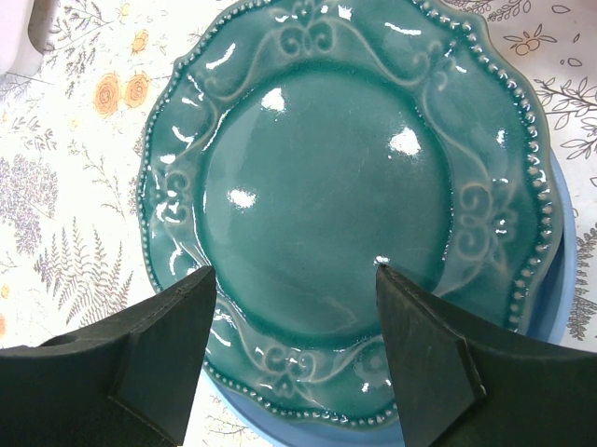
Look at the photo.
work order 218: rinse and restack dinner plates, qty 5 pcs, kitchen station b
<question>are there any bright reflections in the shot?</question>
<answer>yeah, there are several bright white glints on the shiny glazed surface.</answer>
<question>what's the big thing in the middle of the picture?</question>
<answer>a dark green plate with a beaded rim</answer>
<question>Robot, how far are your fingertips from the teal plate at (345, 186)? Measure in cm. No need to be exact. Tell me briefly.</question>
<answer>Around 5 cm to the teal plate at (345, 186).</answer>
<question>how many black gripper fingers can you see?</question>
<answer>two</answer>
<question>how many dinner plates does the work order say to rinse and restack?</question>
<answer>it says 5 pcs.</answer>
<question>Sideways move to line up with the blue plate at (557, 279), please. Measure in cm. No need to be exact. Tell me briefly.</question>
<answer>About 9 cm to the right, I think.</answer>
